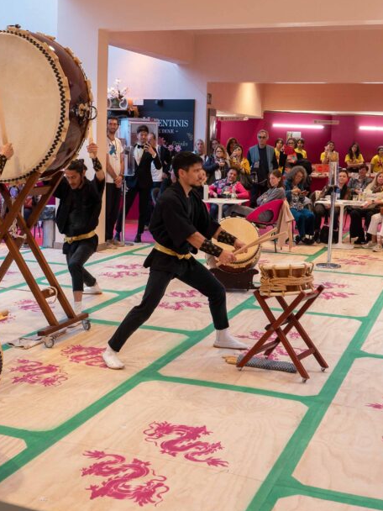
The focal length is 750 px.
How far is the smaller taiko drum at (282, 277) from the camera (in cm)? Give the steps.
Edges: (259, 281), (313, 278)
True size ≈ 33.5 cm
Apparent size = √((313 − 259)² + (281 − 278)²) = 54 px
Depth = focal length × true size ÷ apparent size = 750 × 33.5 ÷ 54 = 465.3 cm
